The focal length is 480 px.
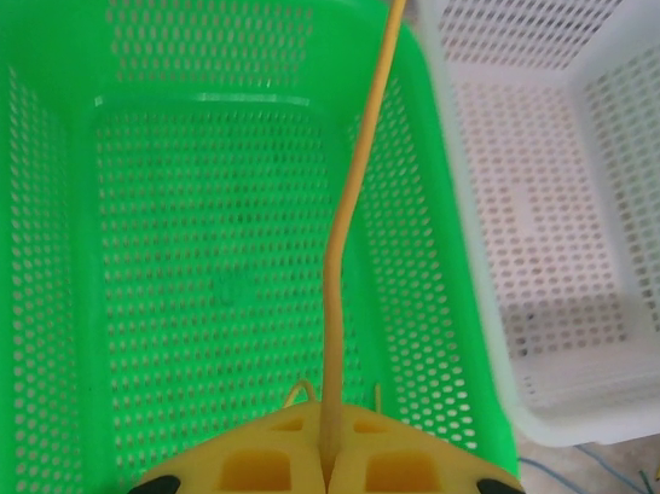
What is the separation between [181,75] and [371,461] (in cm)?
33.7

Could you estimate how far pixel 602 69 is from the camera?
0.458 m

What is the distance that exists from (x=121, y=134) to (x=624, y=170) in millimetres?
436

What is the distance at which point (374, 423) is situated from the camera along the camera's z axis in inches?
3.21

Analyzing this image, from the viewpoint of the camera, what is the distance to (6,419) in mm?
205

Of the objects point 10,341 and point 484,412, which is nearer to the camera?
point 10,341

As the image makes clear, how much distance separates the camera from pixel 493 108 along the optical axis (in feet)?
1.471

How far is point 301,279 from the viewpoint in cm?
35.2

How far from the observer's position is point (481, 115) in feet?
1.449

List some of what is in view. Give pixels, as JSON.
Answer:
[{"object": "yellow cable", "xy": [349, 199]}]

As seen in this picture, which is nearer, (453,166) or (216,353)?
(453,166)

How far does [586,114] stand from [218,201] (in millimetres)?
372

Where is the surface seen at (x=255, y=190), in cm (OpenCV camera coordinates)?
(-5.6, -4.3, 36.0)

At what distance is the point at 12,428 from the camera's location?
208mm

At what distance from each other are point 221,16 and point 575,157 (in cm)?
35.1

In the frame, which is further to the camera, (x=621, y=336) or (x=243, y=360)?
(x=621, y=336)

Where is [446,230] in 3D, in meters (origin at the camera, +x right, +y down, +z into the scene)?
(0.071, -0.010, 0.290)

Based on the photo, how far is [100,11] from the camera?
11.21 inches
